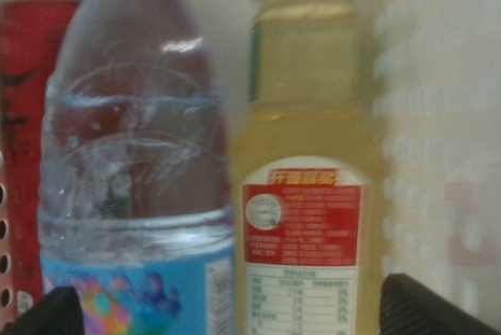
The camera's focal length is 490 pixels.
1. Does the direction the gripper faces take it within 13 millimeters of the bottle at pixel (138,210)?
no
2. Suppose you drive the end effector forward by 40 millimeters. Would you still come up short of the bottle at pixel (138,210)?
yes
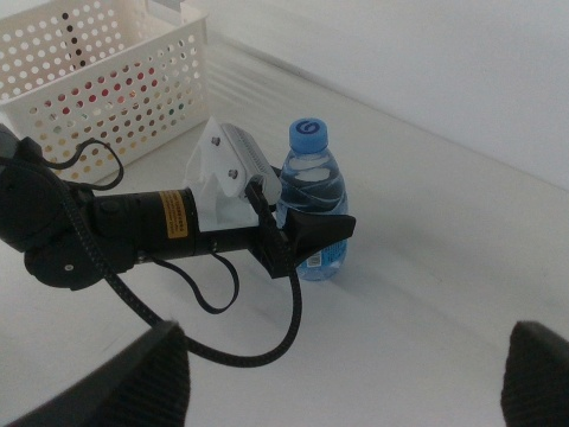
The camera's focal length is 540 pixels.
3. Suppose you drive the end effector forward by 200 millimeters. Would you still come up short of the bottle?
yes
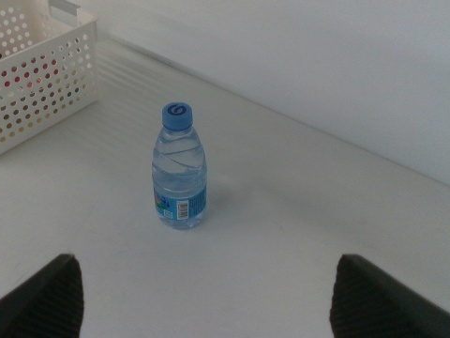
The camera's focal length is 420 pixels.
4. Suppose you drive the end effector forward by 100 millimeters. Would you still come up short of the bottle?
yes
